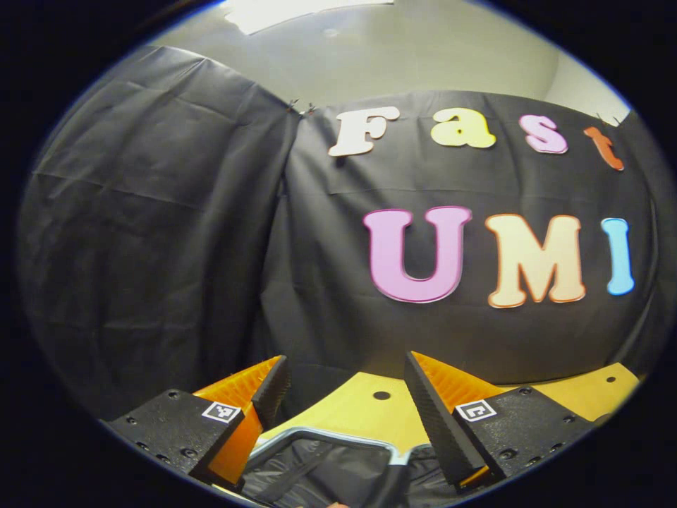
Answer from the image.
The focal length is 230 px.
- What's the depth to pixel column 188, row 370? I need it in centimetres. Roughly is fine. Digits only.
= 49
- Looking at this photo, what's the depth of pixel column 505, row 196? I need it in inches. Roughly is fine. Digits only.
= 20
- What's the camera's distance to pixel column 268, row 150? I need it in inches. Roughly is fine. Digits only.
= 33
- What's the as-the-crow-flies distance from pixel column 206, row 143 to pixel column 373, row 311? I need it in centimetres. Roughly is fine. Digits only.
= 84
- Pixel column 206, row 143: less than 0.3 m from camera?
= no
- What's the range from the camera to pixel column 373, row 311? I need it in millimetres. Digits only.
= 664
